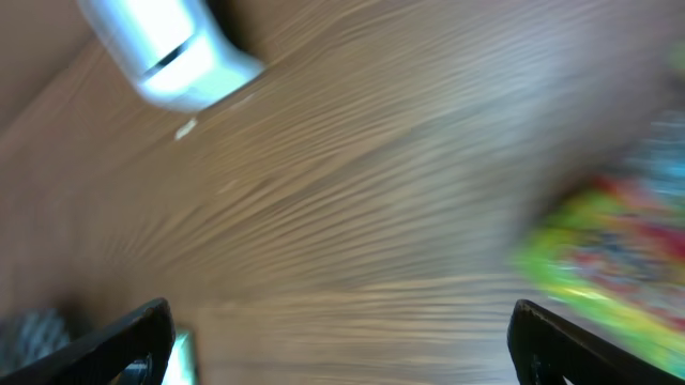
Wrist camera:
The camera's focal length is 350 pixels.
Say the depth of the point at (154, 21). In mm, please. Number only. 283
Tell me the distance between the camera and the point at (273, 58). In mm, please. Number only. 319
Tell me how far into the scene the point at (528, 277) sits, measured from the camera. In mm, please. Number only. 241
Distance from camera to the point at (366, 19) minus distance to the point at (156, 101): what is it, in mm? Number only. -142
